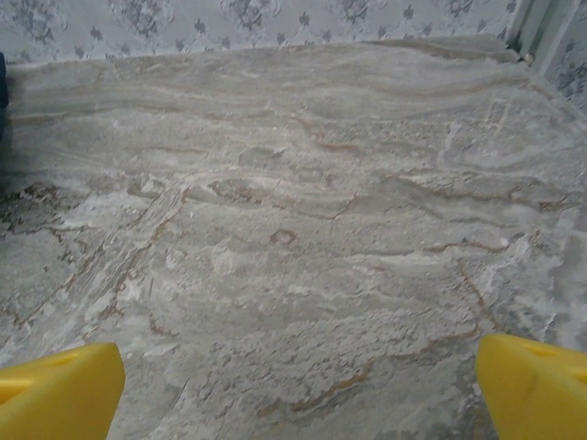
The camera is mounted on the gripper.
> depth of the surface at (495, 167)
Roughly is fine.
24 centimeters.
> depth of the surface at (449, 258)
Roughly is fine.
19 centimeters.
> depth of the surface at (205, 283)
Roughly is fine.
19 centimeters.
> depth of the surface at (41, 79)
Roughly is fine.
36 centimeters.
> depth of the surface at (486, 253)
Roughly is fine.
20 centimeters.
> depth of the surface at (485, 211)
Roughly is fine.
22 centimeters.
